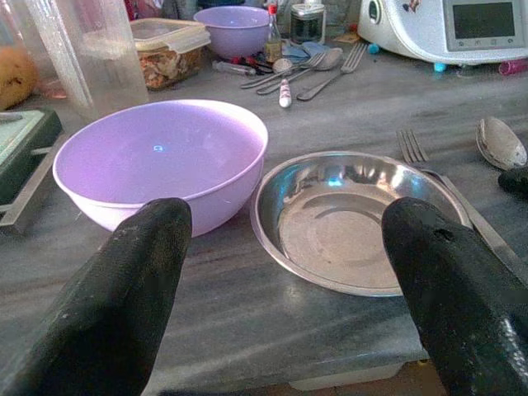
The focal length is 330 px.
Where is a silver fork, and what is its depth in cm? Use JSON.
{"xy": [355, 57], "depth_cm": 55.7}
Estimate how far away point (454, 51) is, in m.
0.47
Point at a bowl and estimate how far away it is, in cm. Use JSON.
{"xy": [196, 152], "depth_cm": 27.5}
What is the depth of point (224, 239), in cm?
23.2
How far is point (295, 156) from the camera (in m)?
0.32
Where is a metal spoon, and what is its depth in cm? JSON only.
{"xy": [501, 148], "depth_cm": 31.9}
